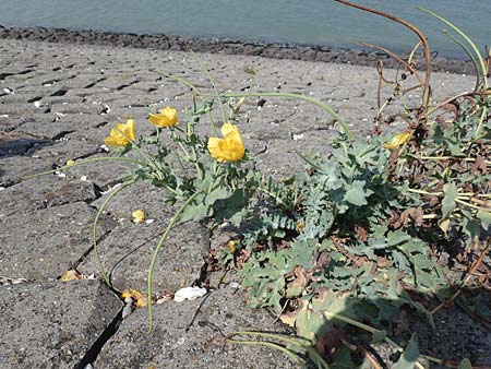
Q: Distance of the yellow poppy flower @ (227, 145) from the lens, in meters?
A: Looks like 1.226 meters.
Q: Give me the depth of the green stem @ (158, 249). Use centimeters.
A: 123.0 centimeters from the camera.
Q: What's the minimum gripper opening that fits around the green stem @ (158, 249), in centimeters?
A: 0.6 centimeters
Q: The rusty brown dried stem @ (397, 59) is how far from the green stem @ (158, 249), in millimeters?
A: About 562 millimeters apart.
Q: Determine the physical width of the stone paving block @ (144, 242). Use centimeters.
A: Just about 27.2 centimeters.
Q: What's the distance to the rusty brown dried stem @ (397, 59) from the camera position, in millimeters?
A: It's roughly 1355 millimeters from the lens.
